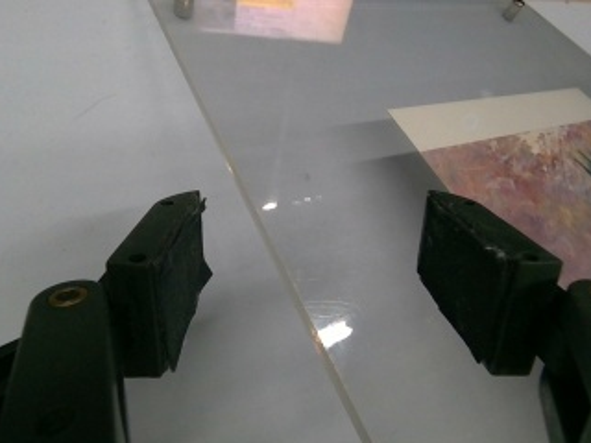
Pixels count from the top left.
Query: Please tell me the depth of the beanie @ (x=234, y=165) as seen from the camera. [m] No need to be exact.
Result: I'd need a view that shows the beanie, and this one doesn't.
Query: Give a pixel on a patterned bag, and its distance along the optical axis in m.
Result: I'd need a view that shows the patterned bag, and this one doesn't.
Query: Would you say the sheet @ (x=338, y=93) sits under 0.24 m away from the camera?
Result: Yes
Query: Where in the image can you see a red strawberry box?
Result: I can't see the red strawberry box here.
